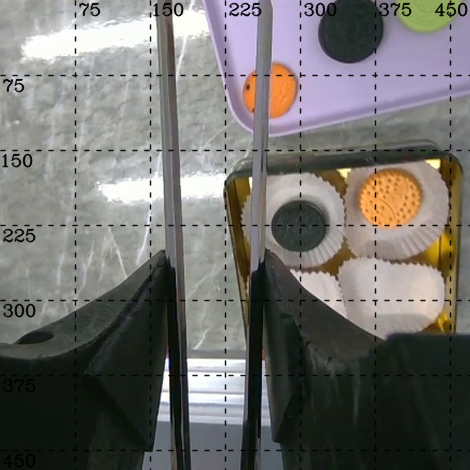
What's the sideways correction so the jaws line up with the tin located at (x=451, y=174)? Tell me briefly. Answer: Around 0.162 metres right.
